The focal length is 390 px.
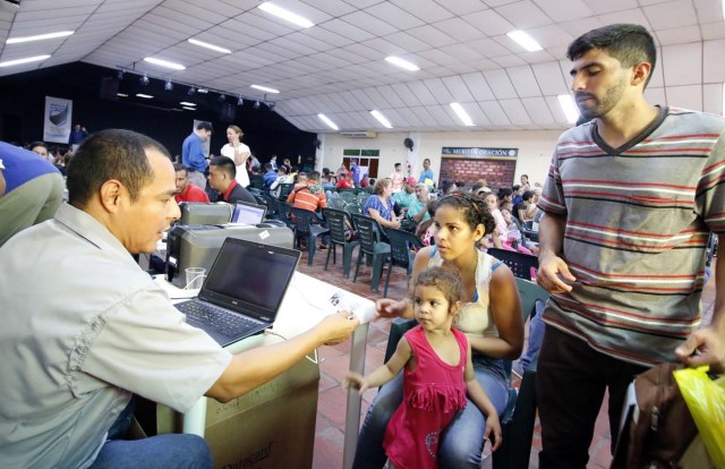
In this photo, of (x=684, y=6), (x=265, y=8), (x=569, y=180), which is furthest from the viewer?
(x=265, y=8)

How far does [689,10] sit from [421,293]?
22.5 ft

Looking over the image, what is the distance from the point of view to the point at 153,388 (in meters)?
0.80

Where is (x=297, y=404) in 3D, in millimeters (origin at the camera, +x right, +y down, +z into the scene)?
(-259, 678, 1540)

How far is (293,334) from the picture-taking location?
4.58ft

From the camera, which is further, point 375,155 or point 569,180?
point 375,155

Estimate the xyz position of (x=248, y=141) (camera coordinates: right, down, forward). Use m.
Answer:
(-5.54, -4.55, 18.84)

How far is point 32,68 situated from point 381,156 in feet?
38.0

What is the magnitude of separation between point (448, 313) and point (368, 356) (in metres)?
1.49

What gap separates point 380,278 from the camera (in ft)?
15.0

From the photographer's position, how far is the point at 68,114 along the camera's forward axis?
1354 cm

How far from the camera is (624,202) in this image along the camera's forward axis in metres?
1.13

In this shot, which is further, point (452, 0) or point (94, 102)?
point (94, 102)

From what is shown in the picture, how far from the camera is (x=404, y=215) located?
6.52 m

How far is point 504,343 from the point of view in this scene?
157cm

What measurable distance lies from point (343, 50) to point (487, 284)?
329 inches

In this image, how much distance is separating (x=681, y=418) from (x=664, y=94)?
939 cm

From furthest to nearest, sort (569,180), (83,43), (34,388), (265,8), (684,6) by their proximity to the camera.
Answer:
(83,43)
(265,8)
(684,6)
(569,180)
(34,388)

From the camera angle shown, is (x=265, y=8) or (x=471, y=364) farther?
(x=265, y=8)

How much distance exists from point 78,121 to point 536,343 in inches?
663

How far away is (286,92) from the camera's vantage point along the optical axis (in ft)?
47.0

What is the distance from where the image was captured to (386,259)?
4.87 meters

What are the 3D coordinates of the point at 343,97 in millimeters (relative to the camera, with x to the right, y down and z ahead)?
(-677, -4945, 14023)
